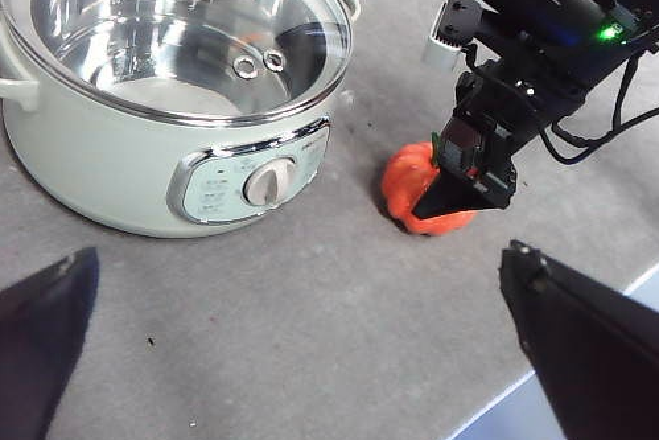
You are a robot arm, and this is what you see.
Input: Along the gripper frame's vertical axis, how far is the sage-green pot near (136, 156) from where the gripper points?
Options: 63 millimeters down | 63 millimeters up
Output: 63 millimeters down
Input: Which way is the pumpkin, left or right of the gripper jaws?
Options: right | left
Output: right
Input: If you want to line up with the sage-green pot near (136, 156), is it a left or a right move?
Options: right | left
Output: left
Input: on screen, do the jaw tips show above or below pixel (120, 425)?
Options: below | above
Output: above
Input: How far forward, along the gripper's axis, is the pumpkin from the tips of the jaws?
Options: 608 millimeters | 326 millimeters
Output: 326 millimeters
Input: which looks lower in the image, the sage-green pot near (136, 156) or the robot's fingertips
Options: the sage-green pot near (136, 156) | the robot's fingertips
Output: the robot's fingertips
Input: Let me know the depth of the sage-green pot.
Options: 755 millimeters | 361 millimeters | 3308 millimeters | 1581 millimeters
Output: 361 millimeters
